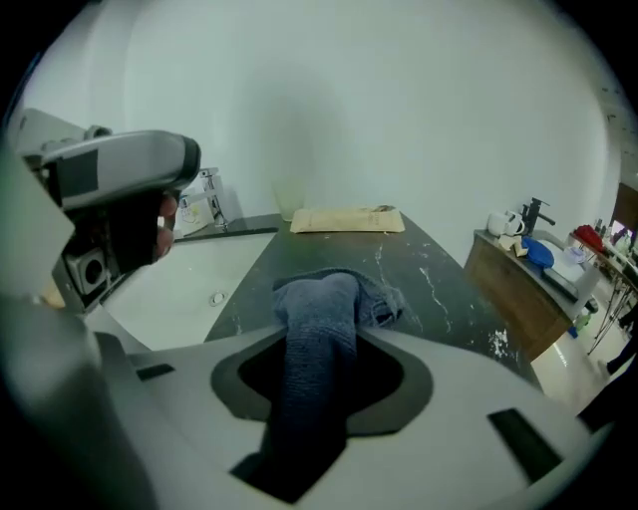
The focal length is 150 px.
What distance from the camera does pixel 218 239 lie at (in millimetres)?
366

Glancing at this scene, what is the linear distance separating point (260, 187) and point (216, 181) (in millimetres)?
130

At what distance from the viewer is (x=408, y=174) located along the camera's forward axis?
0.38 metres

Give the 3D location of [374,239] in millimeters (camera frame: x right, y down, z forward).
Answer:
(91, -22, 250)

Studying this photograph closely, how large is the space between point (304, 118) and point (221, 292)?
539 millimetres

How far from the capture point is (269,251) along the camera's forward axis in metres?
0.24

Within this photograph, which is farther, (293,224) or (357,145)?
(357,145)

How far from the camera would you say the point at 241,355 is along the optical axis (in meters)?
0.06

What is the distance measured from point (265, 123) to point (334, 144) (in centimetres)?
20.1

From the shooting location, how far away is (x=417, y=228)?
276 millimetres

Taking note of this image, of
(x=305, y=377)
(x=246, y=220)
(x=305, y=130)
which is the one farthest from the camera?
(x=246, y=220)

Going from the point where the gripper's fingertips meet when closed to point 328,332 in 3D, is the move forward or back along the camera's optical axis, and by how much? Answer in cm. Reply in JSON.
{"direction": "back", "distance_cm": 2.9}

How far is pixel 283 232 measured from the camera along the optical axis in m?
0.31

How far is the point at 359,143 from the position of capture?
34.4 cm

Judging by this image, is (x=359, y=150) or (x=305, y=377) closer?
(x=305, y=377)

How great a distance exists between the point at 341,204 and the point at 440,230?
1.240 ft

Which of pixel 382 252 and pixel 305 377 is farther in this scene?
pixel 382 252

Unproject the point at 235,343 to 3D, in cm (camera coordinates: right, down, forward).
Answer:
(-4.8, 5.1, 7.0)

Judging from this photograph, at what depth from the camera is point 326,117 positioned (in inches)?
12.28

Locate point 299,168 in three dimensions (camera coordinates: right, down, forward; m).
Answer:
(-0.062, -0.237, 0.390)

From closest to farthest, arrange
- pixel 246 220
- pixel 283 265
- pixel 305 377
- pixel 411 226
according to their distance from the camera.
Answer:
pixel 305 377 < pixel 283 265 < pixel 411 226 < pixel 246 220

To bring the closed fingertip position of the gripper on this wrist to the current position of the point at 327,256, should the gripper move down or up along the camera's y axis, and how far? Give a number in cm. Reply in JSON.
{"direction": "up", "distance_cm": 4.7}

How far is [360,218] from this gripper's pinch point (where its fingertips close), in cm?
21.9

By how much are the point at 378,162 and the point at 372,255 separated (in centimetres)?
31.2

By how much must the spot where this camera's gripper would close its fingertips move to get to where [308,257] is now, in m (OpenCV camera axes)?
(-0.011, -0.046, 0.107)

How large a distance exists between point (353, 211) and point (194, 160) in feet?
0.87

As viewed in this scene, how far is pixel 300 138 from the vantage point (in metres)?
0.35
